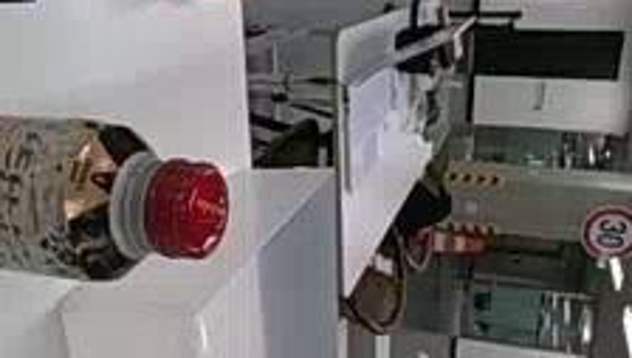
### From the camera, how far is the bottle at (32, 193)? In centimeters, please. Return JSON.
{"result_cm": 22.0}

### From the bottle at (32, 193), how far is the surface at (371, 57)? In centimeters, please. Return JSON.
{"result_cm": 131.3}

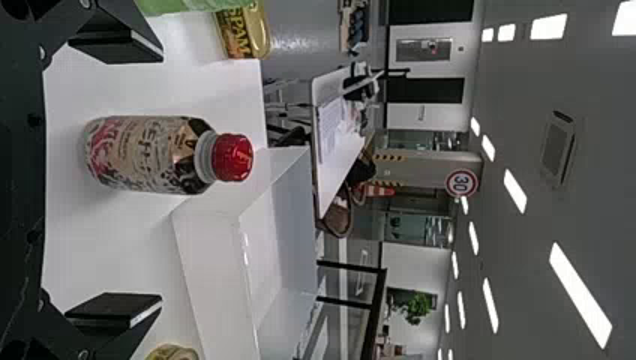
### From the camera, how far is the red-capped bottle at (153, 153)? In centimeters, please. Return JSON.
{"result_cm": 23.9}

### From the surface at (236, 93), how far is the red-capped bottle at (153, 153)? In centimeters, please. Return JSON.
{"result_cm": 28.3}

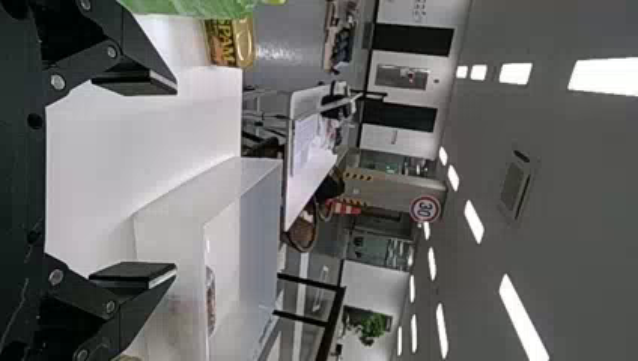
### From the camera, how far is the bin at (173, 232)? In centimeters, please. Return JSON.
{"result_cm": 34.9}

### From the bin at (173, 232), how far is the surface at (167, 113)? In centimeters, please. Return JSON.
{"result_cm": 14.9}

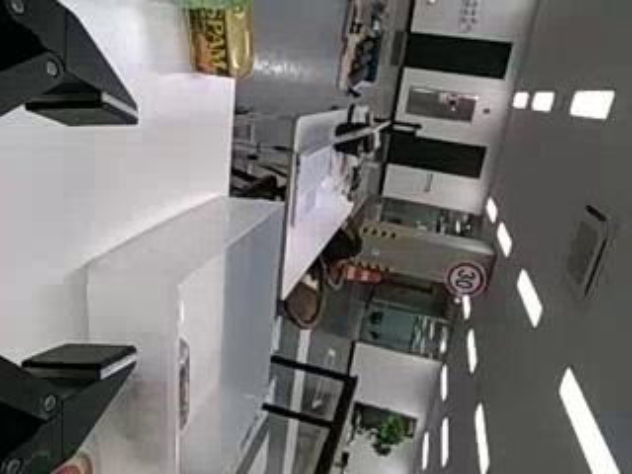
### From the camera, how far is the bin at (133, 287)? In centimeters, please. Return JSON.
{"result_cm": 35.1}

### From the bin at (133, 287), how far is the surface at (243, 50)? In centimeters, please. Return JSON.
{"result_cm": 28.1}

